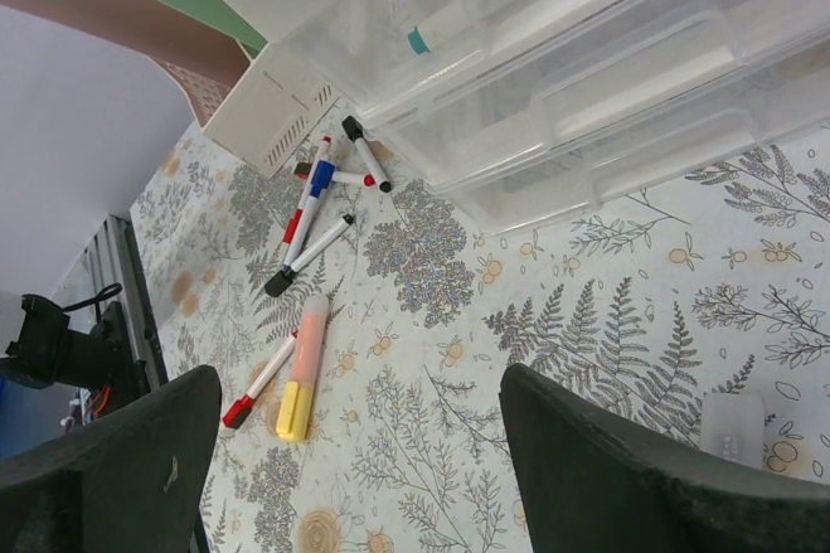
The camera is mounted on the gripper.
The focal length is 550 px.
**Question:** camera to the highlighter at (296, 403) distance pls
(in inches) No need to be exact.
**Answer:** The image puts the highlighter at (296, 403) at a depth of 16 in.

**Question:** What lateral offset separates the highlighter at (296, 403) from the gripper's fingertips in inches? No need to be exact.
**Answer:** The horizontal offset in the image from the tool tip to the highlighter at (296, 403) is 2 in left.

